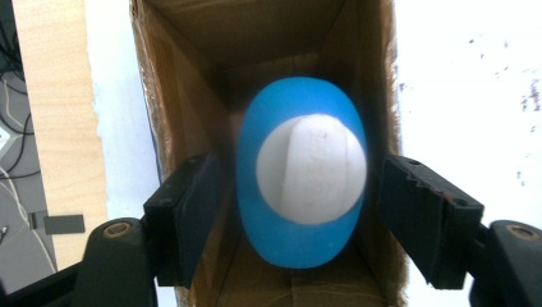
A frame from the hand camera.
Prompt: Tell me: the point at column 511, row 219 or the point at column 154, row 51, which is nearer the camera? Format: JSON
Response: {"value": "point at column 154, row 51"}

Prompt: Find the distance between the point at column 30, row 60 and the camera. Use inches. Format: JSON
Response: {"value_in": 11.6}

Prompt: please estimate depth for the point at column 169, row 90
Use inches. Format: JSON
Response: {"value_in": 4.9}

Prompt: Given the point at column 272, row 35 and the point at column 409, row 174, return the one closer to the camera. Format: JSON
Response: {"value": "point at column 409, row 174"}

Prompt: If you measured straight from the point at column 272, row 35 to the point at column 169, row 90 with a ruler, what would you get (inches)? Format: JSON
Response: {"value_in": 3.7}

